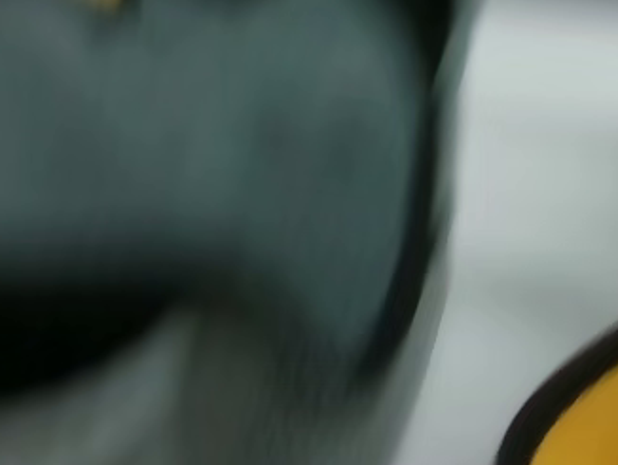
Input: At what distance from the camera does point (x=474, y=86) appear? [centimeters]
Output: 83.6 cm
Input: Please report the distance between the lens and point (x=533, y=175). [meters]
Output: 0.726 m
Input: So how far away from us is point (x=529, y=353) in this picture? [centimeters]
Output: 58.5 cm
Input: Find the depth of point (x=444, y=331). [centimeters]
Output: 60.4 cm
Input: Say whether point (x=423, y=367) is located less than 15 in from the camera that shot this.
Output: No
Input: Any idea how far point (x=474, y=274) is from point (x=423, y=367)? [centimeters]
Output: 10.0 cm
